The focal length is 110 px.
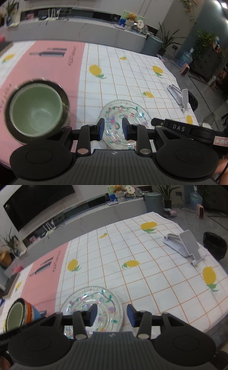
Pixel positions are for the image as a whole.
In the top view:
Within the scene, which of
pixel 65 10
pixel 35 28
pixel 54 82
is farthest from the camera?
pixel 65 10

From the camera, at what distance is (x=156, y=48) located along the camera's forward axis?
1.369m

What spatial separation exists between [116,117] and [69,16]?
170.2 cm

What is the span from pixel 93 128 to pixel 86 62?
347 millimetres

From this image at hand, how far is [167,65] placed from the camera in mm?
1757

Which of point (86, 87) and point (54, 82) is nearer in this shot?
point (54, 82)

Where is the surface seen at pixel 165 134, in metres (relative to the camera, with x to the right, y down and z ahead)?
(0.046, 0.036, 0.084)

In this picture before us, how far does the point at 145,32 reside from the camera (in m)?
1.507

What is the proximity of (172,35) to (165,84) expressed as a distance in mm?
1614

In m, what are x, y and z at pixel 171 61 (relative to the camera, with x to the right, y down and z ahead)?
(1.250, -0.744, 2.028)

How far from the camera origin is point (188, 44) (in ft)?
5.837

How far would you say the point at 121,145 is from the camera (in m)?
0.215

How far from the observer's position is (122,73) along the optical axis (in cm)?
41.8

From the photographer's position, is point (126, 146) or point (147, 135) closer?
point (147, 135)

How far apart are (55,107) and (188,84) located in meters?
2.060

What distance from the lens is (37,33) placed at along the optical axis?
3.398 feet

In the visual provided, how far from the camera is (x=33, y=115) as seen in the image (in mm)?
159
